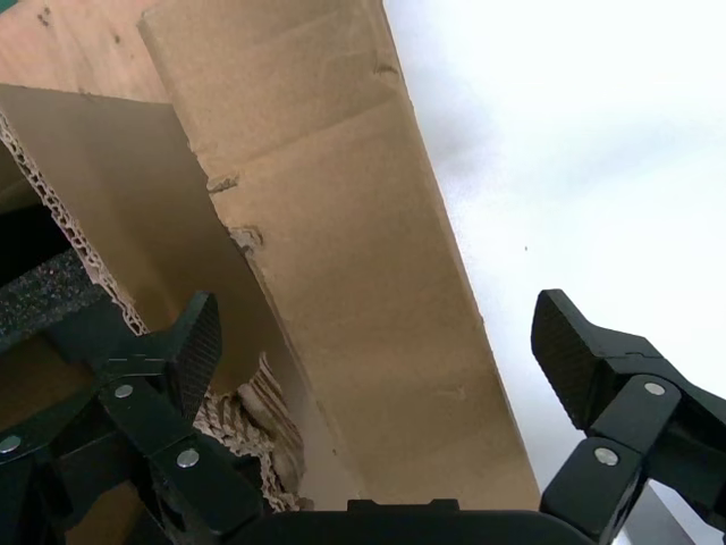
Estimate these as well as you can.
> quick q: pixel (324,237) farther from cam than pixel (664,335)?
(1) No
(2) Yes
(1) No
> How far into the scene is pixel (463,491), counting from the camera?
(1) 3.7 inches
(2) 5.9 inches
(2) 5.9 inches
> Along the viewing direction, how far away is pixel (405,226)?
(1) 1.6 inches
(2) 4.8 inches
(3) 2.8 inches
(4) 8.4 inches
(2) 4.8 inches
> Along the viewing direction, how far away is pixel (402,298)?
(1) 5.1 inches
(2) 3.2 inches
(1) 5.1 inches
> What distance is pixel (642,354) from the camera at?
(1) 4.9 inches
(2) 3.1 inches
(1) 4.9 inches
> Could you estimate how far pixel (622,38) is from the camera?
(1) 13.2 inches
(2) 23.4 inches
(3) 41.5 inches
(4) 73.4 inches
(1) 13.2 inches
